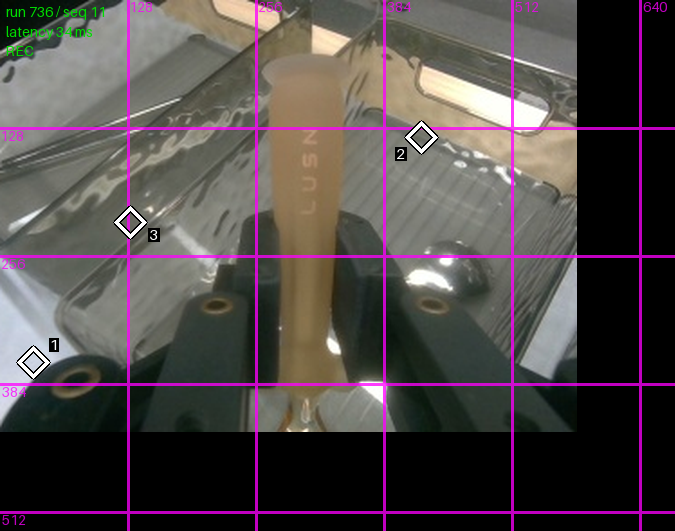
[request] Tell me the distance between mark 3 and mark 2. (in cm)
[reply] 21.7
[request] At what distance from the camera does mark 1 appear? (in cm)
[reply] 22.2
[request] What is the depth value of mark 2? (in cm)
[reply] 30.1
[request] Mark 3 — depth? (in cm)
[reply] 24.1
